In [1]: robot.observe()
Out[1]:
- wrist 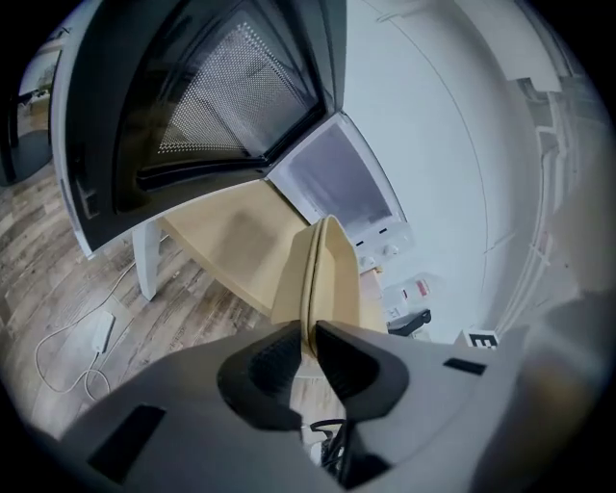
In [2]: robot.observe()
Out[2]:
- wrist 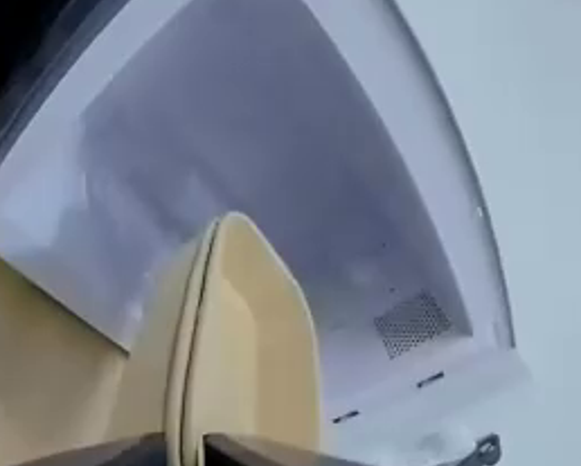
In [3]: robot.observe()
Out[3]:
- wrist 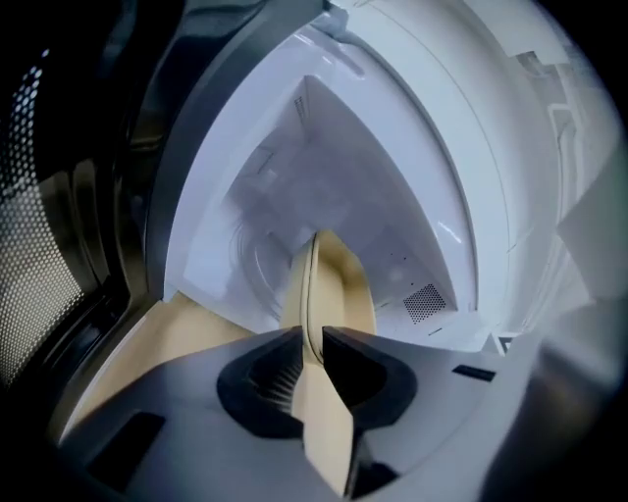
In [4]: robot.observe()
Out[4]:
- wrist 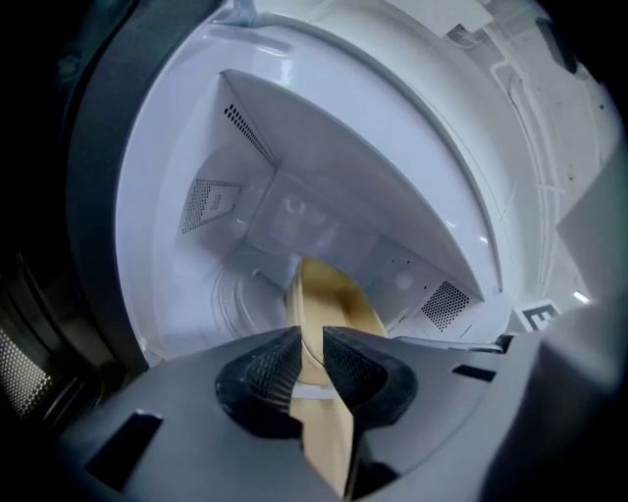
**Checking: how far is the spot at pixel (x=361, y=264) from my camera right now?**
0.372 meters

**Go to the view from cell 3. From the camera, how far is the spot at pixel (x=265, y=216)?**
0.304 meters

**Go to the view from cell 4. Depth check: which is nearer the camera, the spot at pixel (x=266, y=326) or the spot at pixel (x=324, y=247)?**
The spot at pixel (x=266, y=326)

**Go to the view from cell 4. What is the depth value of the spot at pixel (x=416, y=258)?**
0.246 meters

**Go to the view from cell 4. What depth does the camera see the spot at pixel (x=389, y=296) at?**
0.263 meters

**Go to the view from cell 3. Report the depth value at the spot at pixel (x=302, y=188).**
0.339 meters

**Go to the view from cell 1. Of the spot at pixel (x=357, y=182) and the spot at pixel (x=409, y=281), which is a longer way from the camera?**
The spot at pixel (x=409, y=281)

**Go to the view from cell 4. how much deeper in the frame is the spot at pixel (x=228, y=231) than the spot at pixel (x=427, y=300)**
0.054 meters

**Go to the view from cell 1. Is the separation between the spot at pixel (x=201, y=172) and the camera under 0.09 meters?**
Nope

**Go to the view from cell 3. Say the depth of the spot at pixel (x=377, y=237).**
0.375 meters

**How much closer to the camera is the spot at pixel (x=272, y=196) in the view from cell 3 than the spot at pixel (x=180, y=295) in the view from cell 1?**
0.320 meters

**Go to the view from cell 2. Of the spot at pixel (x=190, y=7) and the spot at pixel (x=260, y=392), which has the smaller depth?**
The spot at pixel (x=190, y=7)

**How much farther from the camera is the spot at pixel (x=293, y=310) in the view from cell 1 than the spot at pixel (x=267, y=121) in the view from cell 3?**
0.056 meters

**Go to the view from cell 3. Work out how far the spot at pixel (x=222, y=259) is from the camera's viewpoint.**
0.167 meters

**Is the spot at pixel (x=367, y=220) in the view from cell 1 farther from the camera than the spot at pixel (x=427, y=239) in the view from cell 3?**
Yep

